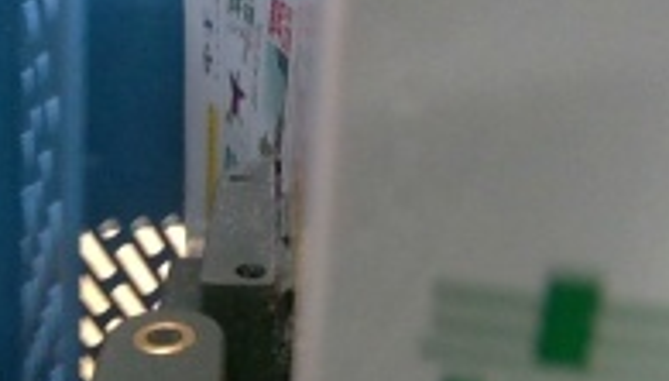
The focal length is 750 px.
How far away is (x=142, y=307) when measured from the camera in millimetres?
272

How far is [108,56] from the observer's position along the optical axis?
0.206 m

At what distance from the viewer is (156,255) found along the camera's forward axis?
25.9 centimetres

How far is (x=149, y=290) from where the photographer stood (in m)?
0.269

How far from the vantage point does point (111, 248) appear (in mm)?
250

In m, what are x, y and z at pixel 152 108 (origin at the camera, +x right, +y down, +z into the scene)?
(-0.055, -0.025, 0.221)

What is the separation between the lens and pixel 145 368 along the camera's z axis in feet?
0.247

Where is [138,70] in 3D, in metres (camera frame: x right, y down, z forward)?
(-0.057, -0.035, 0.212)

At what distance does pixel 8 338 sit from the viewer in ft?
0.821

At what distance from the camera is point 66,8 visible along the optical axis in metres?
0.107

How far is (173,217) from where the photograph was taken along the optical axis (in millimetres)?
252
